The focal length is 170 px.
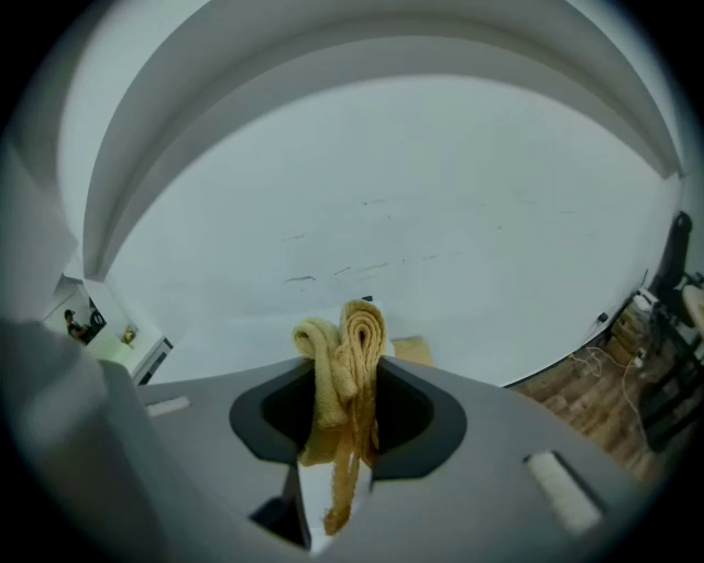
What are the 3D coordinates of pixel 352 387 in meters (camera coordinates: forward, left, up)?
(0.079, 0.000, -0.059)

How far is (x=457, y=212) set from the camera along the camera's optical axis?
0.273 m

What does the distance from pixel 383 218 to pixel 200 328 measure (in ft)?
2.626

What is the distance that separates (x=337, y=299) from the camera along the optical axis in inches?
15.38

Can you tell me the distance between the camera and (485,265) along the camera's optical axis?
0.316 metres

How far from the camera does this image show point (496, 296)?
35.0 centimetres

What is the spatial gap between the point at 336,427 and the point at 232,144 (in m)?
0.453

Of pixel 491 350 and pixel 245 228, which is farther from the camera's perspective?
pixel 491 350

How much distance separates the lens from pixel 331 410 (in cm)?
7.2

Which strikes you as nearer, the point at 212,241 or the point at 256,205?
the point at 256,205

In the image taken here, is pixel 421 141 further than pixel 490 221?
No

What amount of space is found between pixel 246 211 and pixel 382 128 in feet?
1.010

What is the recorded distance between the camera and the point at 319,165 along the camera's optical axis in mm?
258

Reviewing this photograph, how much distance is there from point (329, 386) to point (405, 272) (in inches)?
11.75

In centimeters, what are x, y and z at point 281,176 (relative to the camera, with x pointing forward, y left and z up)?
(27.0, 13.4, 19.0)

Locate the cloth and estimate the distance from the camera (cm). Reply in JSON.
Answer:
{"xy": [345, 353], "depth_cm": 8.6}

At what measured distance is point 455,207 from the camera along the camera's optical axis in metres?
0.269

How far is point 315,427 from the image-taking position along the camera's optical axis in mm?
72
